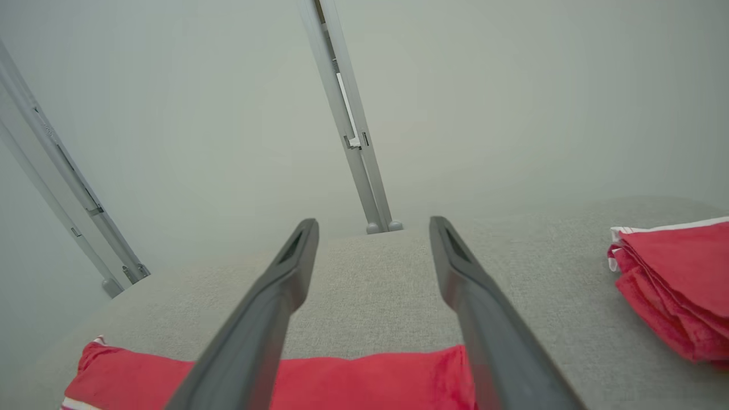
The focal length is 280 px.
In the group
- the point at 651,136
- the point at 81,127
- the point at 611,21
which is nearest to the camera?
the point at 611,21

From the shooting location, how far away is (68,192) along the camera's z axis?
968mm

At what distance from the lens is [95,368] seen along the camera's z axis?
291mm

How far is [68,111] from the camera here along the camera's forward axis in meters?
0.899

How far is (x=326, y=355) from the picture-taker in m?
0.282

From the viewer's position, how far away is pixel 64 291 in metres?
0.895

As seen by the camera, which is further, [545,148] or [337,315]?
[545,148]

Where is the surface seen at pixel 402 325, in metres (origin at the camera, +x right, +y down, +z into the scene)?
(0.040, 0.127, 0.291)

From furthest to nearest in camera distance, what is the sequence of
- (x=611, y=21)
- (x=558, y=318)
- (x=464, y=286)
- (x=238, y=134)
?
(x=238, y=134), (x=611, y=21), (x=558, y=318), (x=464, y=286)

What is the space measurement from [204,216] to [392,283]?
0.846 meters

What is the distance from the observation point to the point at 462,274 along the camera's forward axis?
8.3cm

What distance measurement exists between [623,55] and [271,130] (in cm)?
82.0

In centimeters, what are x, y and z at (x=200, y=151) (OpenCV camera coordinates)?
(-50.7, -15.9, 85.6)

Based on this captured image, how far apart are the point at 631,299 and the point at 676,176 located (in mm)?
638

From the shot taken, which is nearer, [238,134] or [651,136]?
[651,136]

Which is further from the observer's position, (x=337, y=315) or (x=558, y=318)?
(x=337, y=315)

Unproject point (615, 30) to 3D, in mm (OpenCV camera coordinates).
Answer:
(492, -340, 525)

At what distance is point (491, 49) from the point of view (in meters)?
0.586

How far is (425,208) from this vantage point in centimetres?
77.2

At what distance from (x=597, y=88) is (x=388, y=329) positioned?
25.89 inches

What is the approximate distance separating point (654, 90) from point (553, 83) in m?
0.200

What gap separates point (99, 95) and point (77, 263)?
590 mm

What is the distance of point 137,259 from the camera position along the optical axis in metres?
1.136
